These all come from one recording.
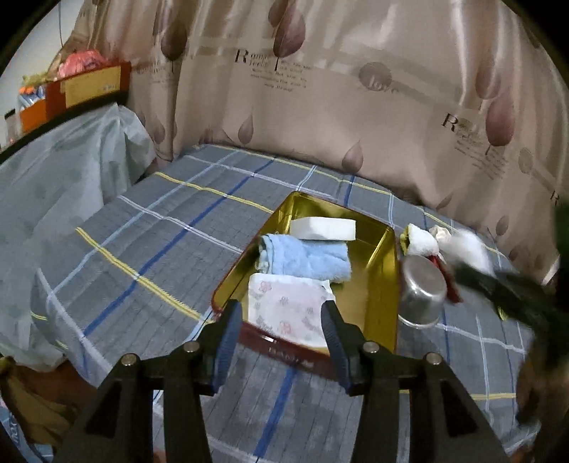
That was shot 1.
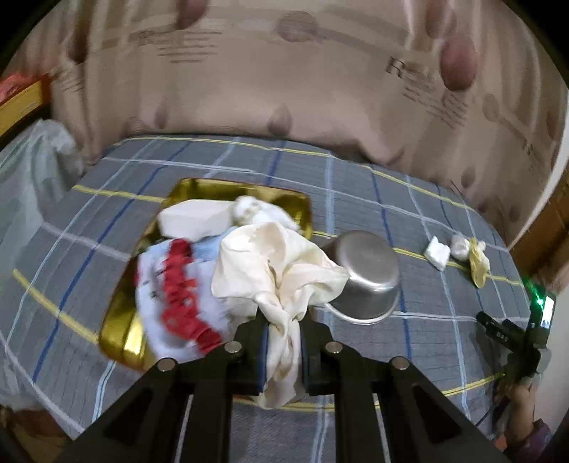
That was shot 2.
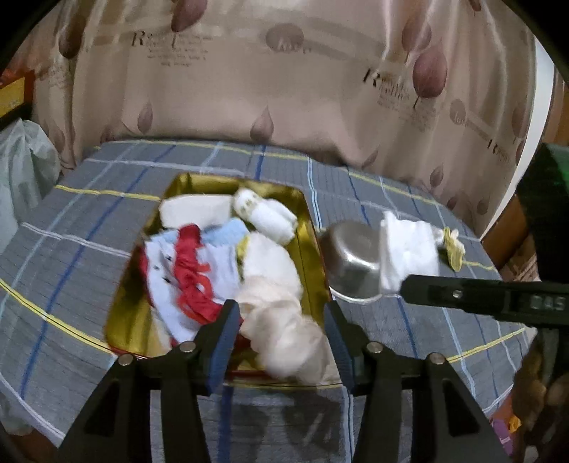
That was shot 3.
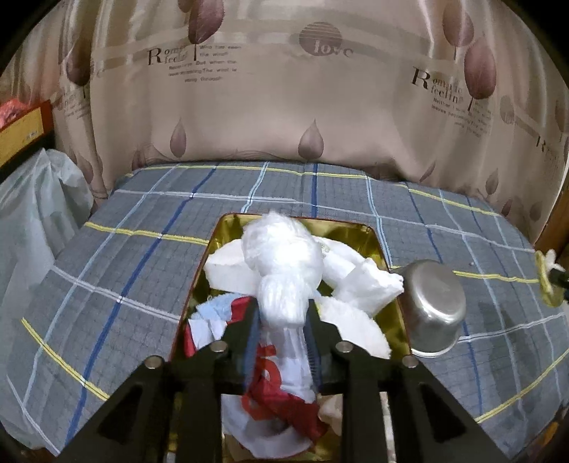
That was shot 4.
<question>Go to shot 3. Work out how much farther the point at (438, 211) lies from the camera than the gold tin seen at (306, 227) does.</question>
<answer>Depth difference is 256mm.</answer>
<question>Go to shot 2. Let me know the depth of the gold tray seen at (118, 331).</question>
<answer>I'd estimate 148mm.</answer>
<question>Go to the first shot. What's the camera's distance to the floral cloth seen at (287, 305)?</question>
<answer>Estimated at 225mm.</answer>
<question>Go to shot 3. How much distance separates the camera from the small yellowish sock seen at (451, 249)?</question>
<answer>Its depth is about 330mm.</answer>
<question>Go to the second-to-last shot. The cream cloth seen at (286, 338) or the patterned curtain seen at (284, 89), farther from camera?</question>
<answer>The patterned curtain, I'd say.</answer>
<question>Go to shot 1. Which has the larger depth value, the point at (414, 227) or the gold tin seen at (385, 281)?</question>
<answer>I think the point at (414, 227).</answer>
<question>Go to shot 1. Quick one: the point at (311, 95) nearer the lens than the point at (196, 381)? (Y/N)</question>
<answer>N.</answer>
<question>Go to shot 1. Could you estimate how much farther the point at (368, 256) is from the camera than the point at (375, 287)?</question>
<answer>That's about 57mm.</answer>
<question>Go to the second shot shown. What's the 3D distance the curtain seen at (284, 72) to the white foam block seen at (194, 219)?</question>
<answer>Straight line: 355mm.</answer>
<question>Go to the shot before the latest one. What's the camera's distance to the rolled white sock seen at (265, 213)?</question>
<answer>Depth: 248mm.</answer>
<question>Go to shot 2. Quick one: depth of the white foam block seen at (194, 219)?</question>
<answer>It's about 210mm away.</answer>
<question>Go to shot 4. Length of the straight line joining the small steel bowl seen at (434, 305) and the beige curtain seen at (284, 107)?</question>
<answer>My estimate is 399mm.</answer>
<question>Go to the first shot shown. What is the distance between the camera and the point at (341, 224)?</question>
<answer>The camera is 266mm from the point at (341, 224).</answer>
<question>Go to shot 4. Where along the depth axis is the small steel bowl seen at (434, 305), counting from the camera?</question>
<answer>Looks like 171mm.</answer>
